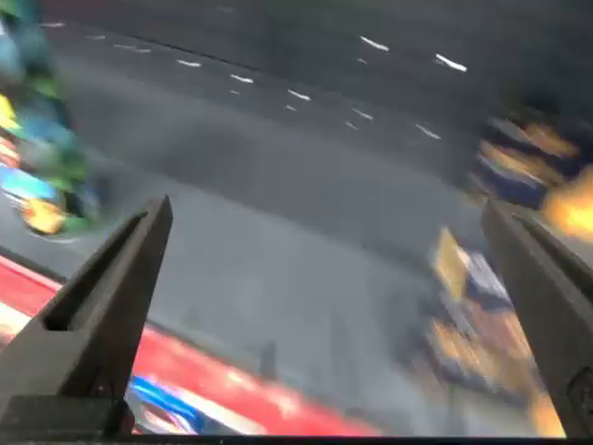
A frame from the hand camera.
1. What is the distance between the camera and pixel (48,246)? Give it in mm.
345 mm
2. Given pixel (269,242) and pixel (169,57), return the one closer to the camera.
pixel (269,242)
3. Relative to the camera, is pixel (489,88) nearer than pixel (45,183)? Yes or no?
no
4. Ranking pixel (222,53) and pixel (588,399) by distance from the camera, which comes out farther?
pixel (222,53)
